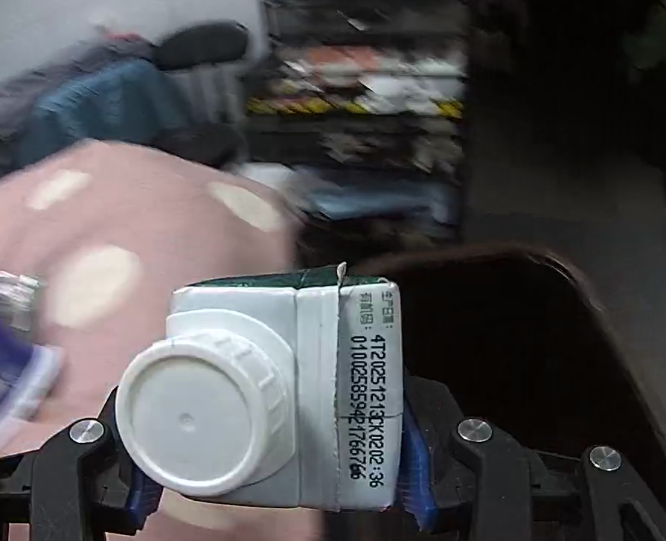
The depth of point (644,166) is 175.0 centimeters.
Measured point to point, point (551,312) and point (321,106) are 42.1 centimeters apart.
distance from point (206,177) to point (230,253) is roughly 13.7 centimeters
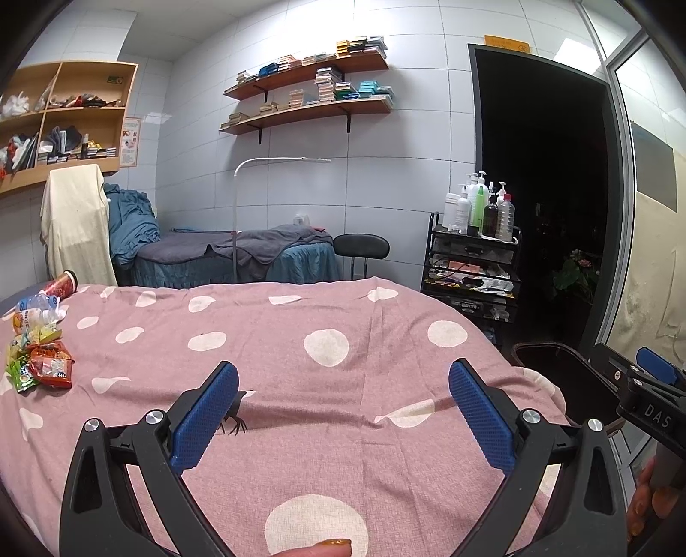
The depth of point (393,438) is 20.6 centimeters.
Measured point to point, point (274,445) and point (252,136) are 200.3 centimeters apart.
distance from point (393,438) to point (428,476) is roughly 5.7 centimeters
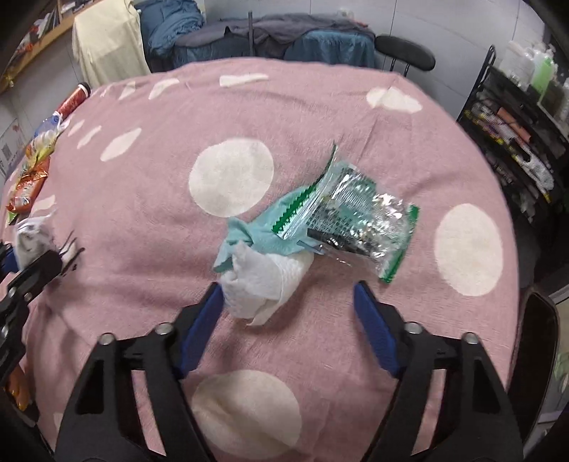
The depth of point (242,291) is 10.9 centimeters.
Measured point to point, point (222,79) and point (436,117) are 28.1 centimeters apart.
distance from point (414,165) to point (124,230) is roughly 23.3 centimeters
